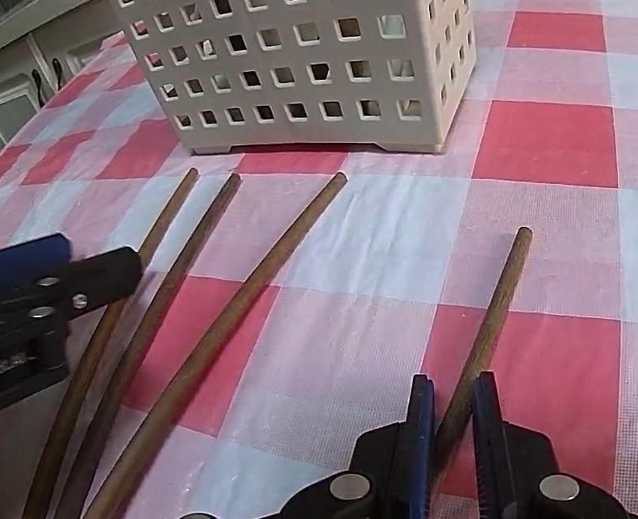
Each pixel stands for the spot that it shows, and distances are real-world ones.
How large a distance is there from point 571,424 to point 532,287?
46 mm

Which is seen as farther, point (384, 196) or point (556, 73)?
point (556, 73)

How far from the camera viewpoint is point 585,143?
17.6 cm

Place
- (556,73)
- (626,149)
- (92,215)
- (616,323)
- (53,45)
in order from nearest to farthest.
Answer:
(616,323), (626,149), (556,73), (92,215), (53,45)

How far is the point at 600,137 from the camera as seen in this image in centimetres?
17.5

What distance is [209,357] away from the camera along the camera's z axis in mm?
163

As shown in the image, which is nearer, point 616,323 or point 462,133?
point 616,323

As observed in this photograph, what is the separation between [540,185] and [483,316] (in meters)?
0.061

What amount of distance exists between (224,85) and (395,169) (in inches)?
3.44

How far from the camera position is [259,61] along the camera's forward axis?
19.2 centimetres

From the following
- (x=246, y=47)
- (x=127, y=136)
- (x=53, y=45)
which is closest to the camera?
(x=246, y=47)

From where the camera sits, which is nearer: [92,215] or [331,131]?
[331,131]

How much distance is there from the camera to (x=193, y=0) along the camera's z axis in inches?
7.04

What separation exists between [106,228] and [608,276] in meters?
0.230

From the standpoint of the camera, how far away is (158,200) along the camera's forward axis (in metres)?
0.241

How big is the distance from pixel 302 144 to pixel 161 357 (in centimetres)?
11.5

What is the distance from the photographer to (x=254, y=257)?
0.190 meters

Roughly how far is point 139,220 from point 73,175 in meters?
0.109

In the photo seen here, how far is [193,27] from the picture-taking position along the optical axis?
190 millimetres

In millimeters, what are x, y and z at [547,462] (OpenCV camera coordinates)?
(38, 36, 75)

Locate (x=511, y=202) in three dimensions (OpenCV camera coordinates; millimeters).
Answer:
(68, -21, 167)

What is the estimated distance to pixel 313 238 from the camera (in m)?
0.186

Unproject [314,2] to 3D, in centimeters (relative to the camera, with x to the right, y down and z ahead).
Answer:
(-0.6, -9.0, 16.1)
